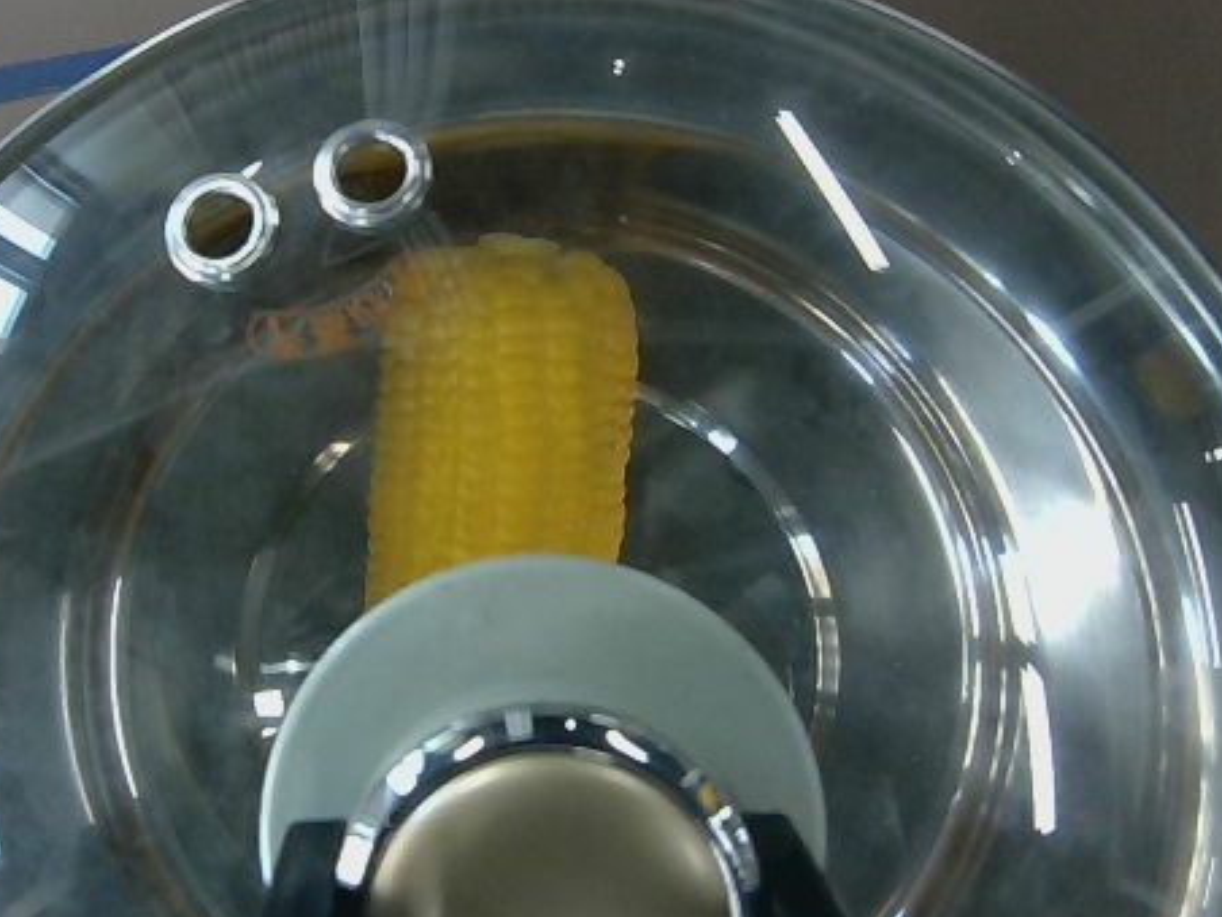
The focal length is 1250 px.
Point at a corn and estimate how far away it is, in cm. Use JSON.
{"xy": [509, 344], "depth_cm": 22.4}
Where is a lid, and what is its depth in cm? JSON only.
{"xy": [847, 355], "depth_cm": 23.7}
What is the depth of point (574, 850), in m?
0.13
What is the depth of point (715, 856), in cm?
13.1
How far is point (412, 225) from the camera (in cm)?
22.5
